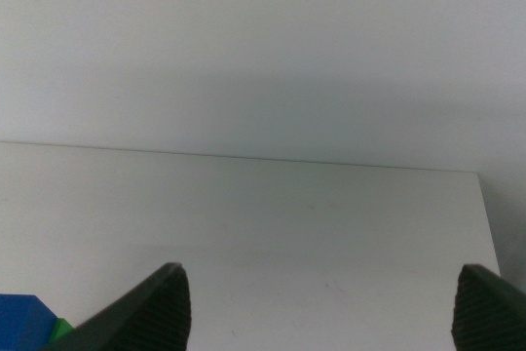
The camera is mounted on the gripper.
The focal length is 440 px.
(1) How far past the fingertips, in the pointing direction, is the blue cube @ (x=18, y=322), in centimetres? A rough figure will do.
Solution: approx. 22 cm
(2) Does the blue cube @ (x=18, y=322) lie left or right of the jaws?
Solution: left
